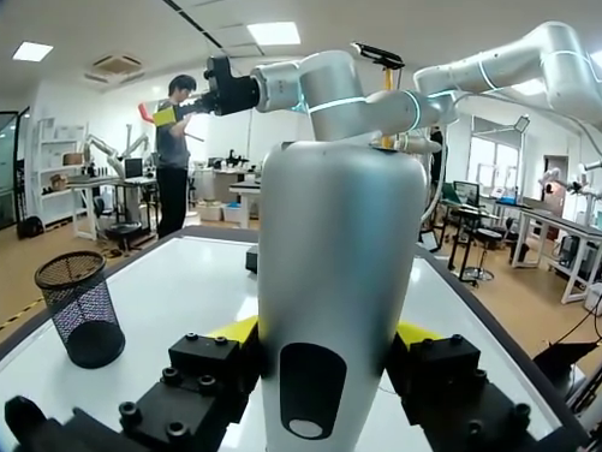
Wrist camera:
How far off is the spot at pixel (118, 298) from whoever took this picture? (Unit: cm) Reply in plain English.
The camera is separated from the spot at pixel (118, 298) by 28.7cm.
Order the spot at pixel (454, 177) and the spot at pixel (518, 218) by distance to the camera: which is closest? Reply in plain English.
Between the spot at pixel (454, 177) and the spot at pixel (518, 218), the one that comes first in depth is the spot at pixel (518, 218).
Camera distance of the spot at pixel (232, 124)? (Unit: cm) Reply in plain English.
The spot at pixel (232, 124) is at a depth of 506.7cm.
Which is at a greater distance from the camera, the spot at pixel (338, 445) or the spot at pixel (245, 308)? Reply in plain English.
Comparing the spot at pixel (338, 445) with the spot at pixel (245, 308), the object at greater depth is the spot at pixel (245, 308).
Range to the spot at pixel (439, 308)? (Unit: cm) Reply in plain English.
The range from the camera to the spot at pixel (439, 308) is 32.2cm.
